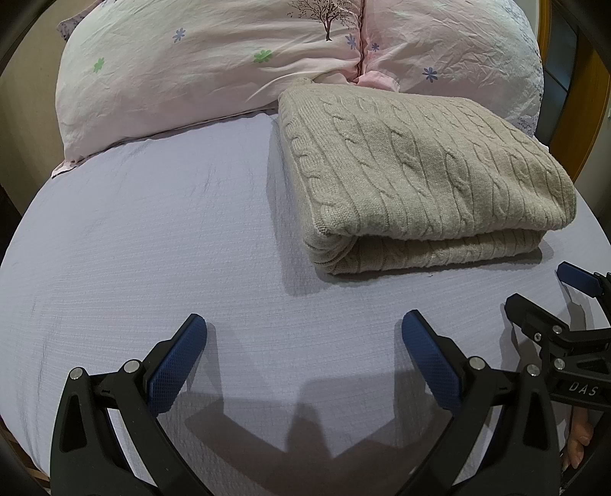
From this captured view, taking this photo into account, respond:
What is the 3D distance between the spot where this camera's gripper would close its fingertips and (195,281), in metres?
0.067

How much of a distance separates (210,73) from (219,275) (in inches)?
10.20

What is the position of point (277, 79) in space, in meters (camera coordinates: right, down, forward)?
(-0.031, -0.213, 0.235)

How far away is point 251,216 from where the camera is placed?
16.2cm

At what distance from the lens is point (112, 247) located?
149mm

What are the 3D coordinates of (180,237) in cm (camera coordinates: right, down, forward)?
(-8.7, -1.0, 15.3)

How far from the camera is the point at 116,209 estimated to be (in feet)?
0.577

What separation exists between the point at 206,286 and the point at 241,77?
0.841 ft

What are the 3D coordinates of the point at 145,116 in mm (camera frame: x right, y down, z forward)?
(-223, -193, 240)

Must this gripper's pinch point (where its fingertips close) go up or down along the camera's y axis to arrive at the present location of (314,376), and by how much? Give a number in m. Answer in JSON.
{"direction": "down", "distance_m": 0.026}

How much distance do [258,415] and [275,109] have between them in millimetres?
321

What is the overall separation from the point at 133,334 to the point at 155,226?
0.284 feet

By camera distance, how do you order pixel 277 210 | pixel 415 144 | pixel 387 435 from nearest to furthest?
pixel 387 435, pixel 415 144, pixel 277 210

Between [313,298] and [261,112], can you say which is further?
[261,112]

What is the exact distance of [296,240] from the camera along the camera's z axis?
149 mm

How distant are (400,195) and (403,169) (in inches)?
0.79

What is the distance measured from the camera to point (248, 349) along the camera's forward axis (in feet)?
0.363

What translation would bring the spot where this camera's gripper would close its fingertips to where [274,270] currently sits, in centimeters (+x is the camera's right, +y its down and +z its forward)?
(-1.6, -2.3, 0.7)

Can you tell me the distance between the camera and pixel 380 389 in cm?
9.7

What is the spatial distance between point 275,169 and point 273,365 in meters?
0.152

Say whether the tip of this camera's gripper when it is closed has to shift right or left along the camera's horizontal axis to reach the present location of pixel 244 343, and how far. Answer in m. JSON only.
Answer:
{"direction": "left", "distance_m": 0.029}

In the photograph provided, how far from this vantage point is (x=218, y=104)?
247 mm

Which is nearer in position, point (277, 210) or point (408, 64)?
point (277, 210)

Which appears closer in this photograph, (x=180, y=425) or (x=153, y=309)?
(x=180, y=425)

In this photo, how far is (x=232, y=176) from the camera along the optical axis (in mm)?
190

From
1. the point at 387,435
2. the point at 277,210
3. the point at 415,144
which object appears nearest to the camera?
the point at 387,435

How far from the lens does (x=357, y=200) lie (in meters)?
0.094
